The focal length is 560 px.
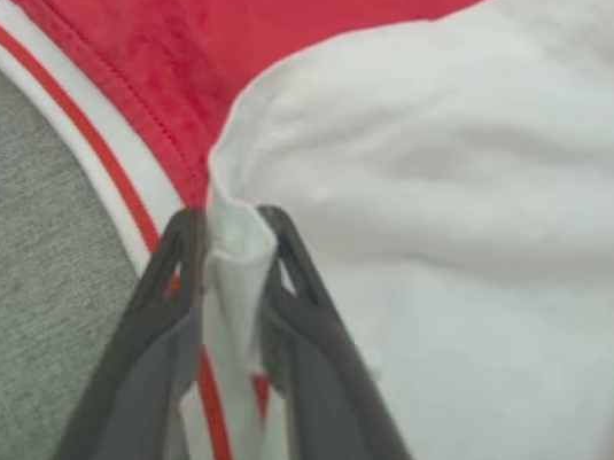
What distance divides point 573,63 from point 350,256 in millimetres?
66

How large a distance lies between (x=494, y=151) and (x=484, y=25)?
3.2 cm

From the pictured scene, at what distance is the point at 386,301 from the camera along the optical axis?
0.121 metres

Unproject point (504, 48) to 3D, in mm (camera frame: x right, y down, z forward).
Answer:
(44, -41, 132)

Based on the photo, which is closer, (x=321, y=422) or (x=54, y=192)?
(x=321, y=422)

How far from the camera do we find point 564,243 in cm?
12.4

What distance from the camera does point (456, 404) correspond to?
0.387ft

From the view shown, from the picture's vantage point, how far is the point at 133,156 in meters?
0.123

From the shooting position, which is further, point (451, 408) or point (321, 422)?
point (451, 408)

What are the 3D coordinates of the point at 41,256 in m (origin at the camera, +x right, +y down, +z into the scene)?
(-0.059, 0.006, 0.119)

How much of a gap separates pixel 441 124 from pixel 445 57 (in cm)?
1.7

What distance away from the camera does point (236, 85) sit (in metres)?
0.125

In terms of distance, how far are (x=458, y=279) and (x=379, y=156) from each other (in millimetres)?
30

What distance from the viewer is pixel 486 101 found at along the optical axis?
12.6 centimetres

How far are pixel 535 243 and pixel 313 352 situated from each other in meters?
0.068

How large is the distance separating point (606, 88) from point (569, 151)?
19 millimetres

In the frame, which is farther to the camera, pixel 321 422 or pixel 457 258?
pixel 457 258

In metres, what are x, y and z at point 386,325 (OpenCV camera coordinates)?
(0.016, 0.019, 0.120)

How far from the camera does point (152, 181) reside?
0.122 metres

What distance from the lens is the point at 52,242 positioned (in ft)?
0.393

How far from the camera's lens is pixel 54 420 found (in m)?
0.113
